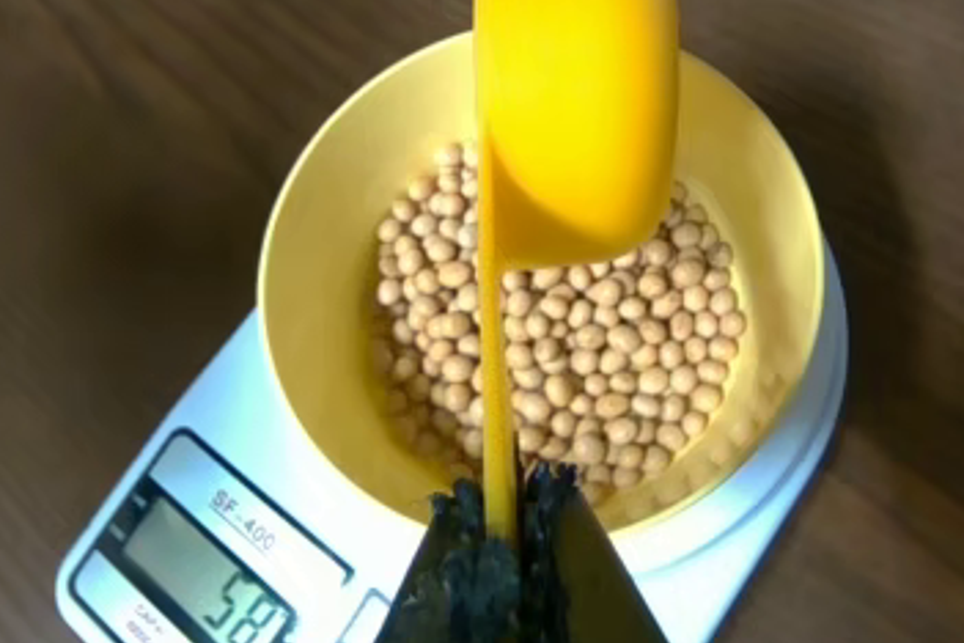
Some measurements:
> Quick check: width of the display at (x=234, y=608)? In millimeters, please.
18mm
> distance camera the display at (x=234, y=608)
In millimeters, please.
233mm
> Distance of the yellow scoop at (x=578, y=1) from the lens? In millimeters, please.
124mm
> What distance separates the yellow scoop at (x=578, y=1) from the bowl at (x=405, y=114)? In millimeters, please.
104mm
